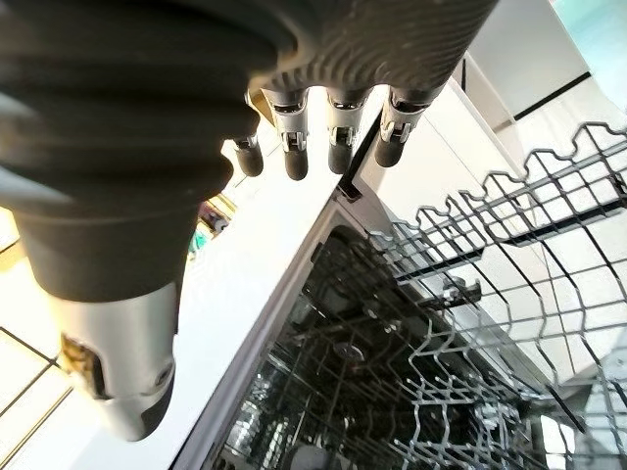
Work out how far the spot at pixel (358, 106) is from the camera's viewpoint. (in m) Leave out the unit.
0.14

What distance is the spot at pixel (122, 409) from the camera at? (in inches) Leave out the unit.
3

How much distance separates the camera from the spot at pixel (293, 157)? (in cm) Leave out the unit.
18

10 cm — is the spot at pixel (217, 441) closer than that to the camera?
no

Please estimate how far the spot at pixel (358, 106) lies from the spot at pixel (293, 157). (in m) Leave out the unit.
0.05

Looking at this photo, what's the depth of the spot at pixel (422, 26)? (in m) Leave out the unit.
0.07

